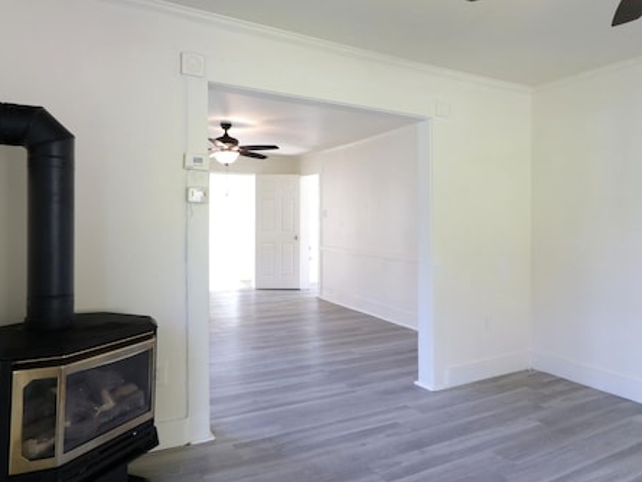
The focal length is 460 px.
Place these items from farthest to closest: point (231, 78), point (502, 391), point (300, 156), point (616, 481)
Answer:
point (300, 156) > point (502, 391) > point (231, 78) > point (616, 481)

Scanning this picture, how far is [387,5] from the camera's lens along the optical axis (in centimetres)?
252

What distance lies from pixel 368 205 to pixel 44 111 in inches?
198

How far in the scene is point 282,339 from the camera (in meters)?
5.28

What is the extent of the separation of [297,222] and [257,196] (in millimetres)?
924

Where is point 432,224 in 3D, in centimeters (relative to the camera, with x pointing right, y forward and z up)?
(91, 363, 14)

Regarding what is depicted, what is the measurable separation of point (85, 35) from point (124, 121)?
48 centimetres

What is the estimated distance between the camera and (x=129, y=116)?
8.60 feet

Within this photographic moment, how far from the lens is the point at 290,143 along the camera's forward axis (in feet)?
23.9

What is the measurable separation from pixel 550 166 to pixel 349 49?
2.11 meters

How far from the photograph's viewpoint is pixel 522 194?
13.4 feet

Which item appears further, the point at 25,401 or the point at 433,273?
the point at 433,273

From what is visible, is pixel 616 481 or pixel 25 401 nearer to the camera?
pixel 25 401

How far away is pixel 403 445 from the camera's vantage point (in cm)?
275

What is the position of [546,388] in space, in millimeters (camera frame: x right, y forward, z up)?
(1835, 3612, -1201)

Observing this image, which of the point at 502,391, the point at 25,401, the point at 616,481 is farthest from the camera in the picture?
the point at 502,391

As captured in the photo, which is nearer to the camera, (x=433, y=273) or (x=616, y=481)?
(x=616, y=481)

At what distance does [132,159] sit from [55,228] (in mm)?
675

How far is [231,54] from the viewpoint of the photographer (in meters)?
2.85

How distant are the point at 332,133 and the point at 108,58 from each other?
399 centimetres

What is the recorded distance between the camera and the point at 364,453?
267cm

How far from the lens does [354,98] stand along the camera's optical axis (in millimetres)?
3242

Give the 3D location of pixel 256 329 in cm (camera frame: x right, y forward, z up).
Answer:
(-79, 577, -109)
